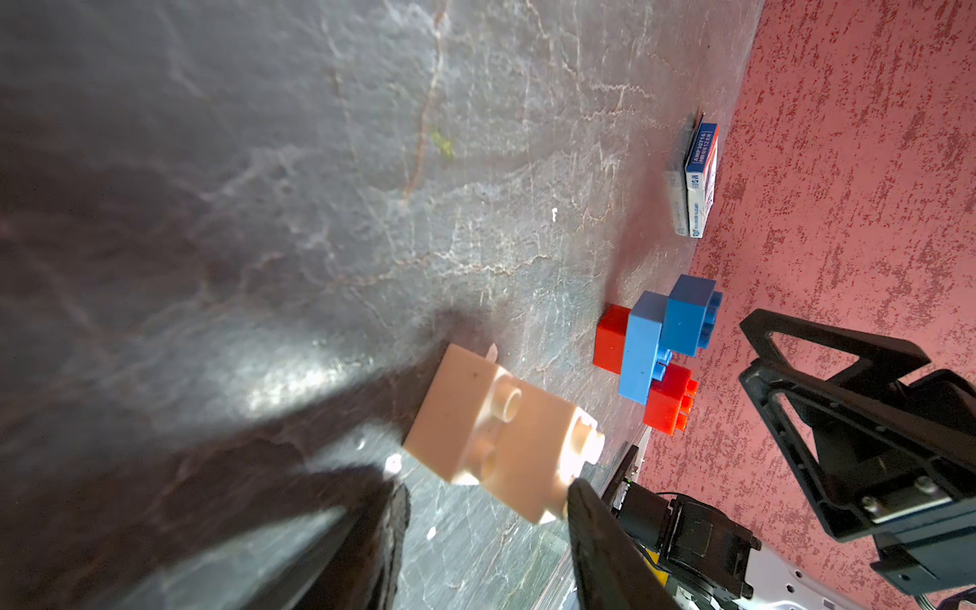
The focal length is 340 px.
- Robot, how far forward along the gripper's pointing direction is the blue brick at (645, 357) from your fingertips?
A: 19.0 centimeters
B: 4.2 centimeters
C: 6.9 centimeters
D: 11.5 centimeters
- D
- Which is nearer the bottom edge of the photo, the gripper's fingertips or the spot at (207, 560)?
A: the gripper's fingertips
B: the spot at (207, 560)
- B
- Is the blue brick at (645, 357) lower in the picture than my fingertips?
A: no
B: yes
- A
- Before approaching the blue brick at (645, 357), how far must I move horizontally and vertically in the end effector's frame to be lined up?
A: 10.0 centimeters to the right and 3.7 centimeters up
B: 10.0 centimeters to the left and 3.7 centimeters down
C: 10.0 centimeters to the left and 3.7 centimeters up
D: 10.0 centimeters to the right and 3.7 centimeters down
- D
